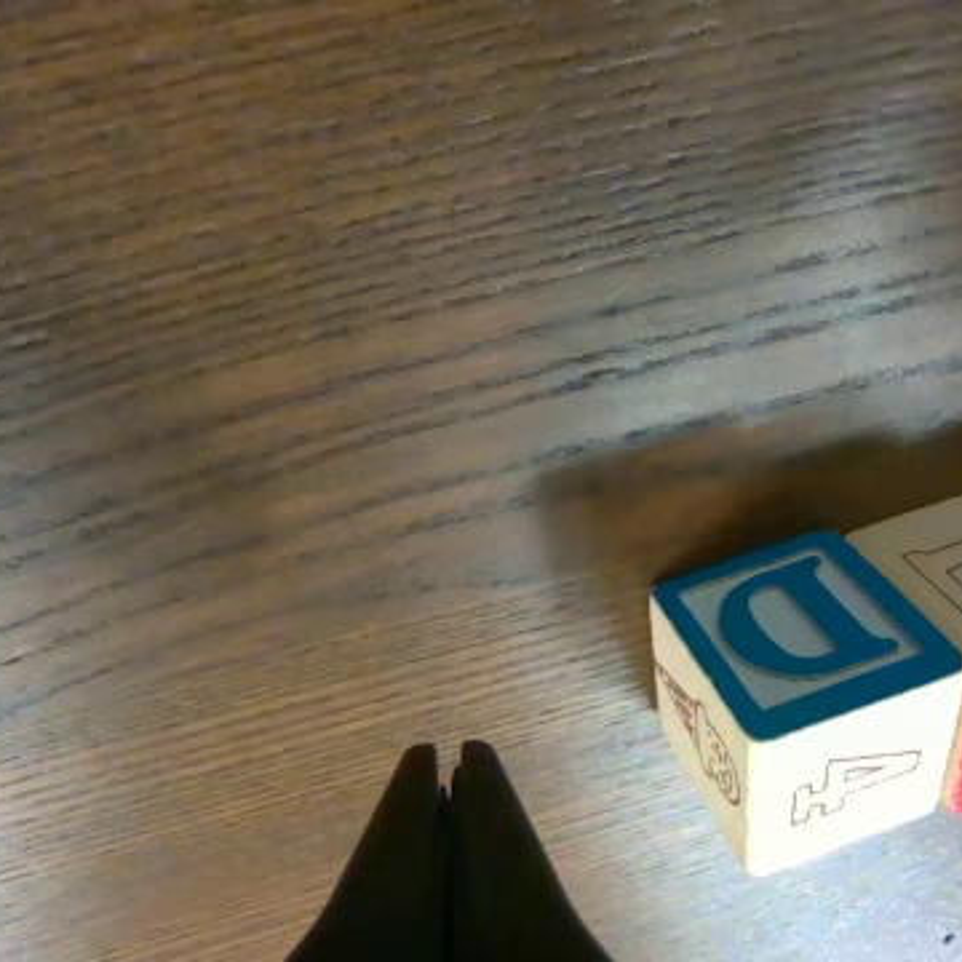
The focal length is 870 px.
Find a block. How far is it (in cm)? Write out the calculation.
Location: (808, 669)
Edge pixels: (759, 552), (866, 835)
Apparent span = sqrt((866 - 759)**2 + (835 - 552)**2) = 303 px
Actual span ~ 4.1 cm
Distance from the camera = focal length * actual span / apparent span = 870 * 4.1 / 303 = 11.8 cm
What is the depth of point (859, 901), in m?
0.20
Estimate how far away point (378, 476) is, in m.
0.10
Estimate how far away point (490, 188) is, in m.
0.09
